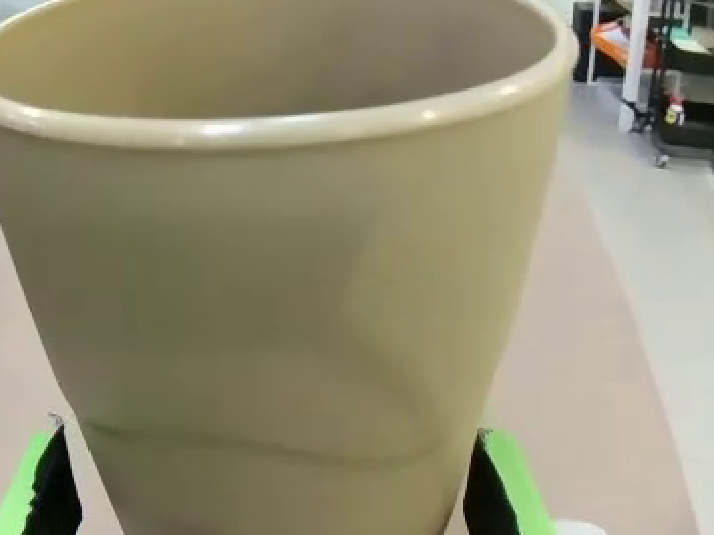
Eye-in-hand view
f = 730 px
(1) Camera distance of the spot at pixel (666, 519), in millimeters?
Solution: about 214 millimeters
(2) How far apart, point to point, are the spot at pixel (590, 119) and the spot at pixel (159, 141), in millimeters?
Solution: about 2922 millimeters
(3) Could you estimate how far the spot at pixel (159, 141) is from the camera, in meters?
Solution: about 0.059 meters
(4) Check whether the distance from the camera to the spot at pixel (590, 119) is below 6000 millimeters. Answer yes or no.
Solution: yes
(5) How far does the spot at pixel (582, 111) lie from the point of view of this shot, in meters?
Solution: about 2.812 meters
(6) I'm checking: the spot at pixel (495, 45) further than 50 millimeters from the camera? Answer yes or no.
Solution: yes
